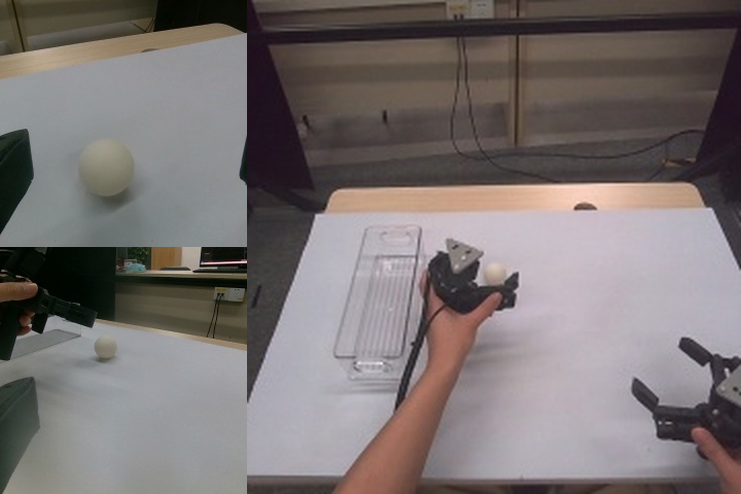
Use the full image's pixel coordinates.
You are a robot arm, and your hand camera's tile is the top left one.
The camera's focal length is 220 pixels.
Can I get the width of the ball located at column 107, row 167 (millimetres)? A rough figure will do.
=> 38 millimeters
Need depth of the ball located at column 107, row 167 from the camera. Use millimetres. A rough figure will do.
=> 145 millimeters
